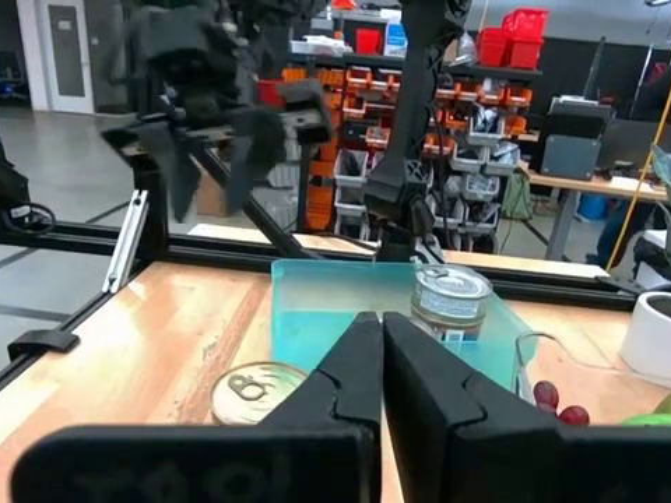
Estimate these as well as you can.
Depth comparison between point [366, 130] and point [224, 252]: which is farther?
Point [366, 130]
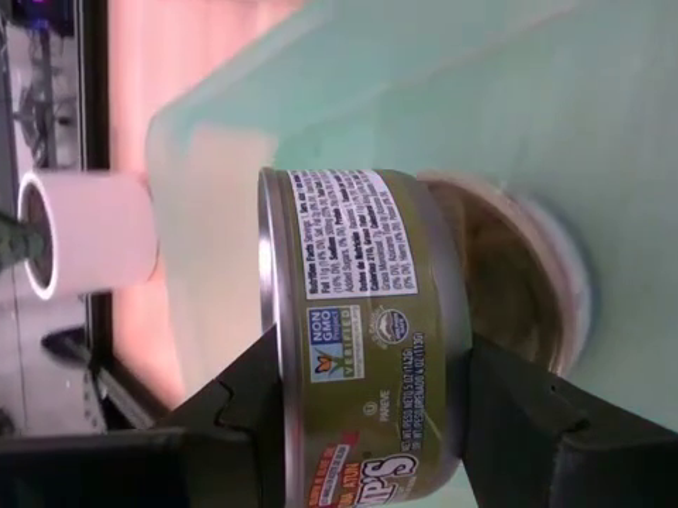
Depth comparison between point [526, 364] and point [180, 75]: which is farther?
Point [180, 75]
